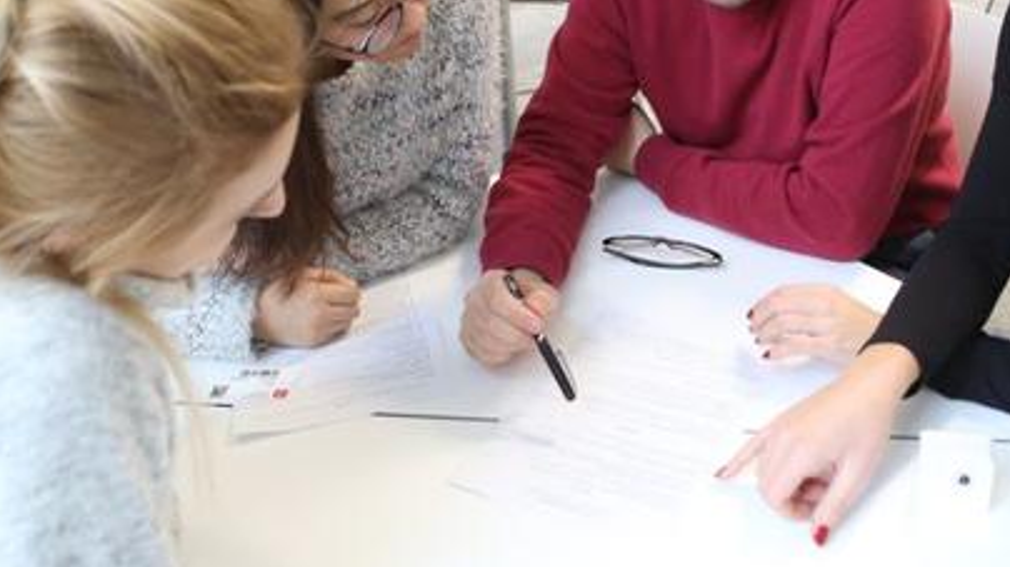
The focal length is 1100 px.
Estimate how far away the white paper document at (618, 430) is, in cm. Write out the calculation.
Edges: (461, 483), (732, 364)
Real size ≈ 26.2 cm
Size in the image = √((732 − 461)² + (483 − 364)²) = 296 px
Depth = focal length × real size / size in the image = 1100 × 26.2 / 296 = 97.4 cm
